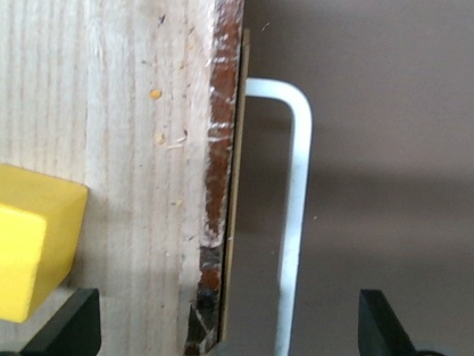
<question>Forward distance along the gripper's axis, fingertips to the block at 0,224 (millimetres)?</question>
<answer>15 mm</answer>
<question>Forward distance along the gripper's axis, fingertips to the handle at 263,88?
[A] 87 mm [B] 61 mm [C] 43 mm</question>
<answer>B</answer>
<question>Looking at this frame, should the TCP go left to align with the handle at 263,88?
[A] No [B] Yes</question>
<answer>A</answer>
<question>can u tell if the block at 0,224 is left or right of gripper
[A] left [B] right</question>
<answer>A</answer>
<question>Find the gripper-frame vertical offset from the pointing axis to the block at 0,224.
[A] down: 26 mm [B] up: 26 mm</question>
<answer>B</answer>
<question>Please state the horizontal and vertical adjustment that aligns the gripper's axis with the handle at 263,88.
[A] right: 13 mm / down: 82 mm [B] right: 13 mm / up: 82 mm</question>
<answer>B</answer>
